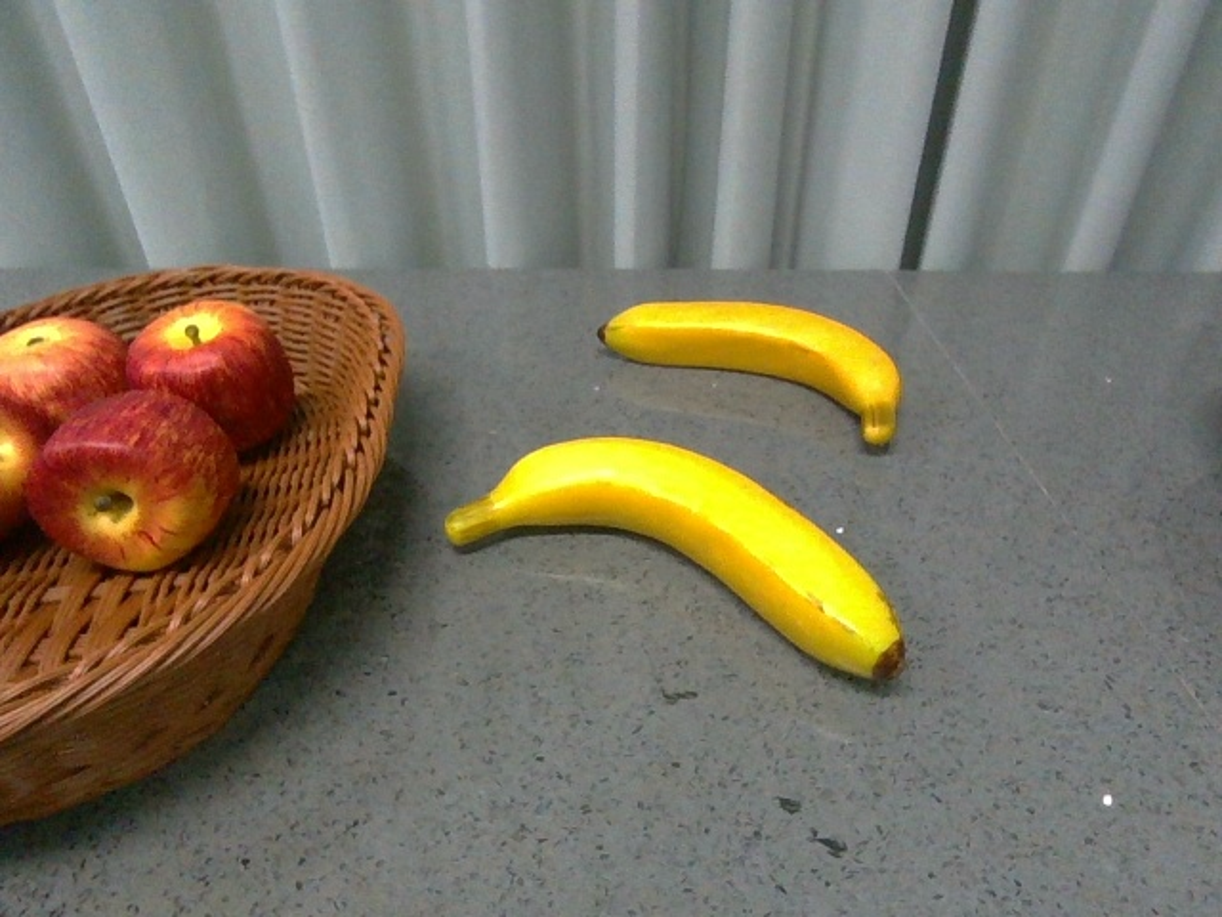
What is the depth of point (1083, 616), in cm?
30.5
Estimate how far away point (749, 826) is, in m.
0.232
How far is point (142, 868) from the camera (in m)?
0.222
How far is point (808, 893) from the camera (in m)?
0.216
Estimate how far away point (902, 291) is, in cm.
60.7
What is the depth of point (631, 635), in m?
0.298
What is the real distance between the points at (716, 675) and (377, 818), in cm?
12.7
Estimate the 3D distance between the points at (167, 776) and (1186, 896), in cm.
31.6
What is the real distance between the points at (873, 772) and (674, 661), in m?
0.078
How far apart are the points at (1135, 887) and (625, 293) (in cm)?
48.5
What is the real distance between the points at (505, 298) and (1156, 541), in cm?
44.2
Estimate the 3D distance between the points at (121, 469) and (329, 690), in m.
0.115
